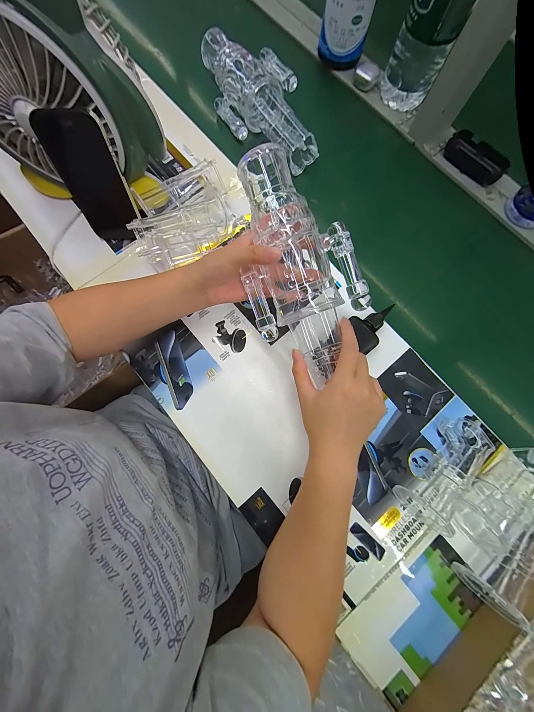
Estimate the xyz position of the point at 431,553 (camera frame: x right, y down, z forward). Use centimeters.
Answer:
(21.4, 25.7, 33.2)

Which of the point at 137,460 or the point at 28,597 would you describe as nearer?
the point at 28,597

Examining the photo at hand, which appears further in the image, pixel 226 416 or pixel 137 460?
pixel 226 416

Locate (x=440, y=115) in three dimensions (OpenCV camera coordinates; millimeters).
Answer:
(294, -407, 432)

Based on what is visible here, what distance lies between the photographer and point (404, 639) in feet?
1.02

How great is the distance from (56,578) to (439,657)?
0.43 m

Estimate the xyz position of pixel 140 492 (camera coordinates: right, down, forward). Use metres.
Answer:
(-0.133, 0.143, 0.267)

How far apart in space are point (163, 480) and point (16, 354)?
0.20 m

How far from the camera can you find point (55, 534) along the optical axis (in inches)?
7.81

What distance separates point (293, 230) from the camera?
0.846ft

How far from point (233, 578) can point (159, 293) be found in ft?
1.54

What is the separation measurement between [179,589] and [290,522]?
5.03 inches

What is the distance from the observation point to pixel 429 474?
0.34 m

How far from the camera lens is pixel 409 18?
0.39m

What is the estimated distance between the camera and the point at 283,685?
0.22 metres

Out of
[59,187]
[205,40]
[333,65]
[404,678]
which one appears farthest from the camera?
[333,65]

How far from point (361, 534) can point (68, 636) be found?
0.31 m

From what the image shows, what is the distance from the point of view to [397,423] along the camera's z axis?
0.36m

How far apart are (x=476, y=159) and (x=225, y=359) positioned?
1.872ft

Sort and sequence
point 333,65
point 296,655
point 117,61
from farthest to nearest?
point 333,65 → point 117,61 → point 296,655

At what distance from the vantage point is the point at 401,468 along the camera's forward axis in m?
0.35

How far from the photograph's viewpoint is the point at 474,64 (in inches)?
14.51

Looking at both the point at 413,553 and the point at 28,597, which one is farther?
the point at 413,553
